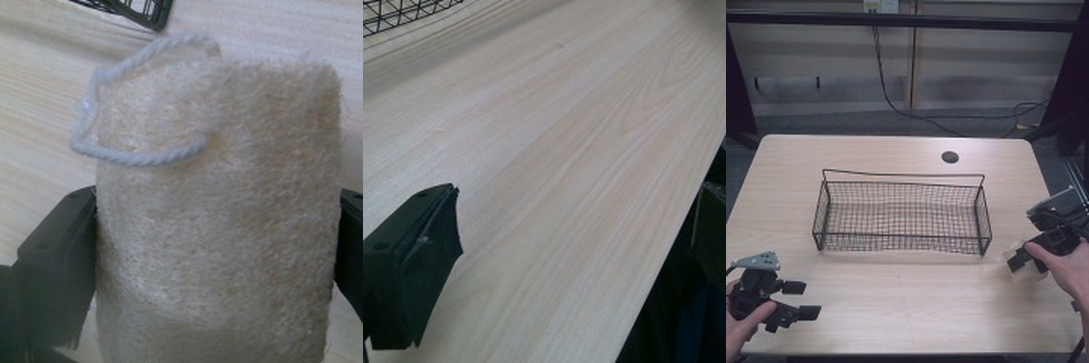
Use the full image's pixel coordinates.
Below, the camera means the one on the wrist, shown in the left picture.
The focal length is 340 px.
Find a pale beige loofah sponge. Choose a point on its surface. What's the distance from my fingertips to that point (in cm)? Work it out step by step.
Where the fingertips would meet: pixel (208, 206), depth: about 11.2 cm
Pale beige loofah sponge: pixel (219, 226), depth: about 6.8 cm
Ahead = object depth - fingertip depth = 6.8 - 11.2 = -4.4 cm
Right of the fingertips: about -0.1 cm
Down from the fingertips: about 0.1 cm
Distance = sqrt(ahead^2 + right^2 + down^2) = sqrt((-4.4)^2 + (-0.1)^2 + 0.1^2) = 4.4 cm
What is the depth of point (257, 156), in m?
0.065
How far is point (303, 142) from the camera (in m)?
0.067
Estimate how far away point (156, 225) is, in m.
0.070
